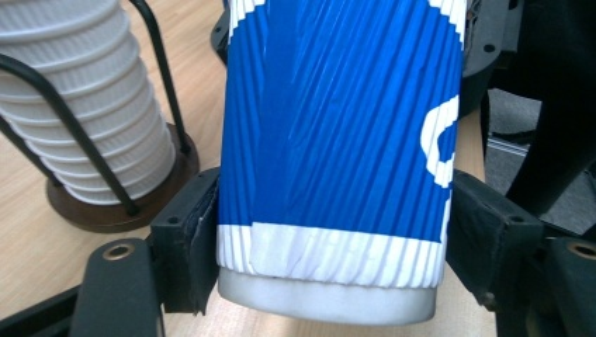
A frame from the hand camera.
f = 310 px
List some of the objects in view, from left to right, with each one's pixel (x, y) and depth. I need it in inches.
1. stack of white cups: [87, 49], 5.6 in
2. black metal cup holder: [131, 214], 8.2 in

